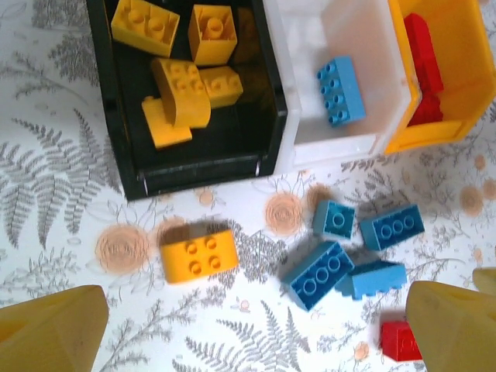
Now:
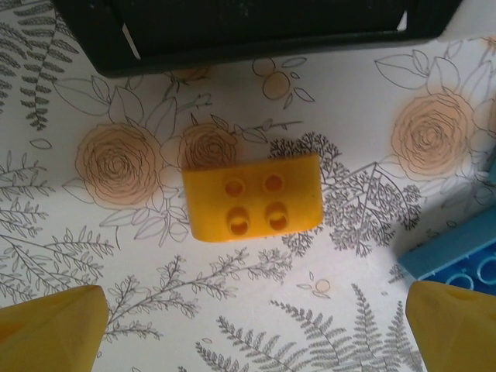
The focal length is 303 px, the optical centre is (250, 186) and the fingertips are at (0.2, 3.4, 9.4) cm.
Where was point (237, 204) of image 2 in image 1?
[194, 258]
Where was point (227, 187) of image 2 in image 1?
[187, 249]
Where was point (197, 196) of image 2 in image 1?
[170, 258]
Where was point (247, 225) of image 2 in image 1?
[201, 269]
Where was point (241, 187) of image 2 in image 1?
[195, 248]
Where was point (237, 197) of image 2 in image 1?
[193, 254]
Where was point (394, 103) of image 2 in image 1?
[264, 201]
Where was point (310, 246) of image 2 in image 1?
[234, 281]
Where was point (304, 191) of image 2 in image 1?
[227, 246]
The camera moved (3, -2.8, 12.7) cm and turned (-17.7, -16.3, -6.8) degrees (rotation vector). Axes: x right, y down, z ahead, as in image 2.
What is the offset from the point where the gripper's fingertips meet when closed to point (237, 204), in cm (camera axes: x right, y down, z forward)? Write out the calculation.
Same point in image 1: (194, 258)
Lens distortion: small
Without the rotation = (194, 258) rotated by (17.7, 16.3, 6.8) degrees = (279, 161)
Parallax in y = 161 - 204 = -43 px
Pixels from centre = 161 - 186 = -25 px
Depth = (focal length * move down - pixels from centre * move ahead) / parallax = (303 * (-2.8) - (-25) * 12.7) / (-43) = (-848.4 - (-317.5)) / (-43) = -530.9 / (-43) = 12.3 cm
Right of the camera = (x - centre x) * depth / focal length = (237 - 250) * 12.3 / 303 = -0.5 cm
Down from the camera = (y - centre y) * depth / focal length = (204 - 186) * 12.3 / 303 = 0.7 cm
Offset = (right, down, depth) - fingertips = (-0.5, 0.7, 12.3) - (0.2, 3.4, 9.4) = (-0.7, -2.7, 2.9) cm
Is that point where the fingertips would close? no
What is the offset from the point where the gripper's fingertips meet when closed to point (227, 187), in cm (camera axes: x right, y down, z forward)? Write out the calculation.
Same point in image 1: (187, 249)
Lens distortion: small
Without the rotation = (187, 249) rotated by (17.7, 16.3, 6.8) degrees = (274, 151)
Parallax in x = 274 - 227 = 47 px
Pixels from centre = 274 - 250 = 24 px
Depth = (focal length * move right - pixels from centre * move ahead) / parallax = (303 * 3 - 24 * 12.7) / 47 = (909 - 304.8) / 47 = 604.2 / 47 = 12.9 cm
Right of the camera = (x - centre x) * depth / focal length = (227 - 250) * 12.9 / 303 = -1.0 cm
Down from the camera = (y - centre y) * depth / focal length = (187 - 186) * 12.9 / 303 = 0.0 cm
Offset = (right, down, depth) - fingertips = (-1.0, 0.0, 12.9) - (0.2, 3.4, 9.4) = (-1.2, -3.4, 3.5) cm
Is that point where the fingertips would close? no
